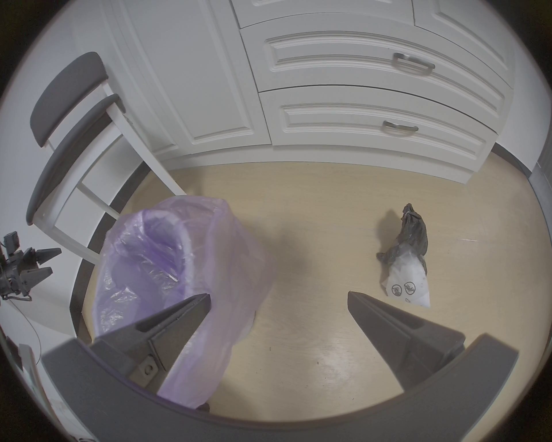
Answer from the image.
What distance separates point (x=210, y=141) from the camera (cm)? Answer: 51.9 centimetres.
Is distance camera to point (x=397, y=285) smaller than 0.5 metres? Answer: Yes.
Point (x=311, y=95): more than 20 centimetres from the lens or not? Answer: Yes.
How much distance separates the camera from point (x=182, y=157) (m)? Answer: 0.641 metres.
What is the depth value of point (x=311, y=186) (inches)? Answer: 18.2 inches.
